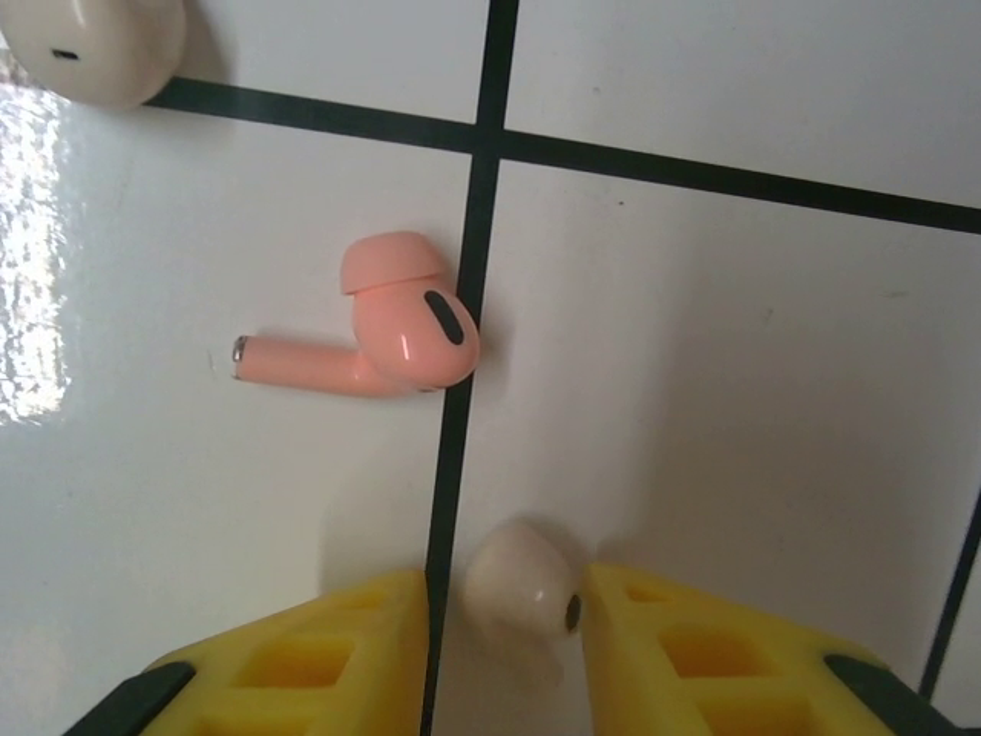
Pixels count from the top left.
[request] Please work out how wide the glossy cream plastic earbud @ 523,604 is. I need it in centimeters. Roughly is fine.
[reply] about 2 cm
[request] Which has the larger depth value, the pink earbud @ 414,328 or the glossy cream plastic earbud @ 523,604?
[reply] the glossy cream plastic earbud
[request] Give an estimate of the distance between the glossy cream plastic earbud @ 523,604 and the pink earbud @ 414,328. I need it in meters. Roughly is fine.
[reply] about 0.05 m
